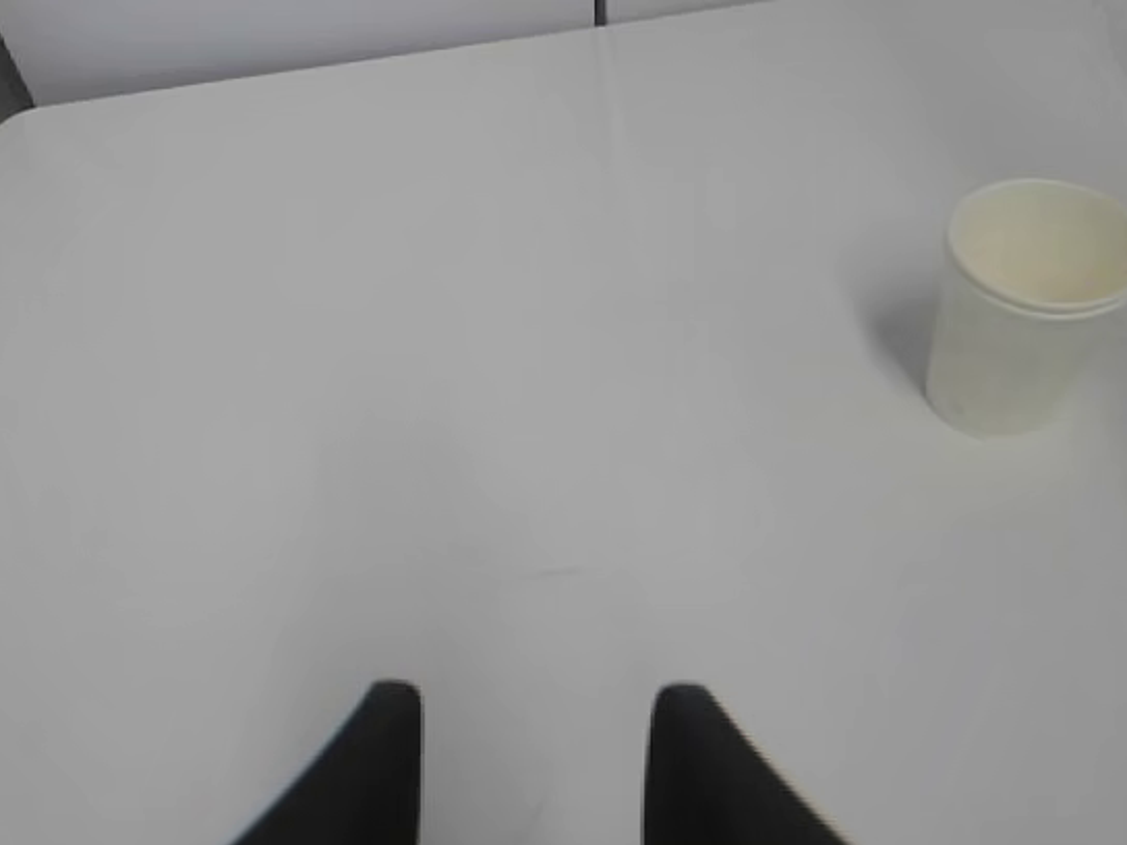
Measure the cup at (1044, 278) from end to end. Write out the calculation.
Physical size ≈ 10.0 cm
Edge pixels: (1022, 432), (1058, 184)
Size in pixels = √((1058 − 1022)² + (432 − 184)²) = 251 px
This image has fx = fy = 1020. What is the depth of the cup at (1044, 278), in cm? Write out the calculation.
Depth = focal length × physical size / size in pixels = 1020 × 10.0 / 251 = 40.6 cm
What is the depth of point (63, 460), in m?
0.474
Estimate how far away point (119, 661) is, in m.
0.403
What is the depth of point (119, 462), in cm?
47.0
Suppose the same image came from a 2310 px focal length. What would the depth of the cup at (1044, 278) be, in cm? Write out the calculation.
Depth = focal length × physical size / size in pixels = 2310 × 10.0 / 251 = 92.0 cm
